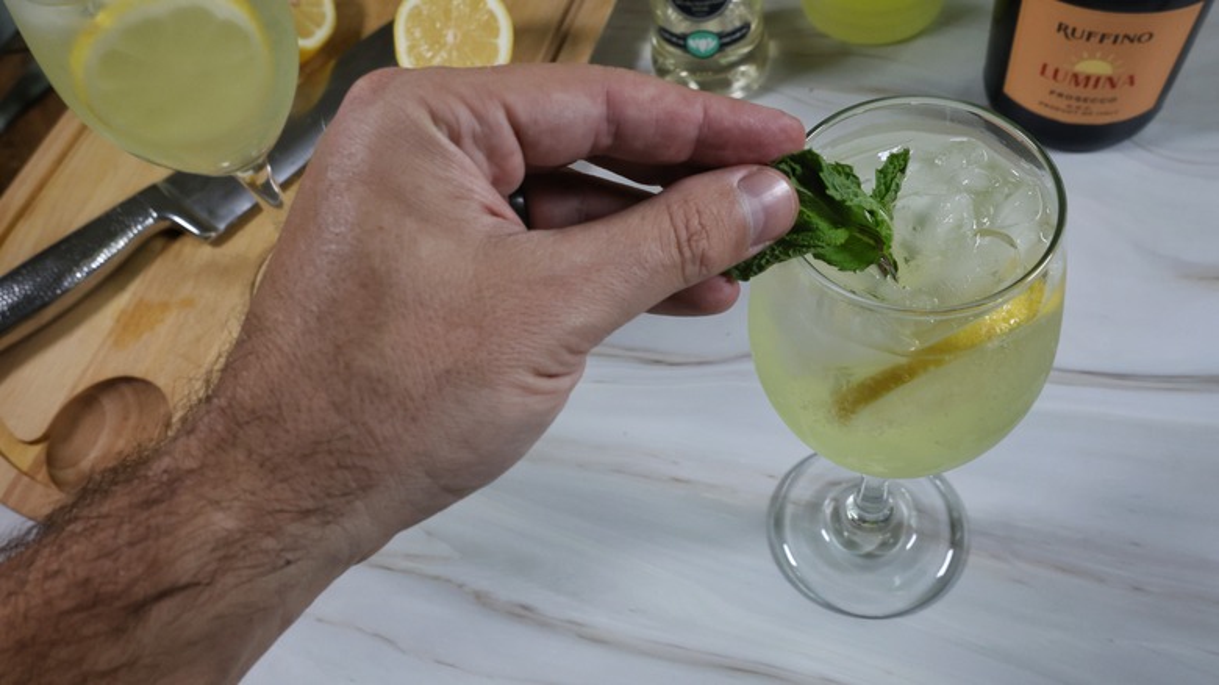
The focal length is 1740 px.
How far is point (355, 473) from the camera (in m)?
0.504
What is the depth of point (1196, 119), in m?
0.695
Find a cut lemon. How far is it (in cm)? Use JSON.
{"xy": [947, 349], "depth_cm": 49.1}
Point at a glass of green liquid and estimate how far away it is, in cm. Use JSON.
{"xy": [908, 351], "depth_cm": 49.4}
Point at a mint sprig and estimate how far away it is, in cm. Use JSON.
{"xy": [835, 216], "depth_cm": 49.8}
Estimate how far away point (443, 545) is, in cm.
63.0
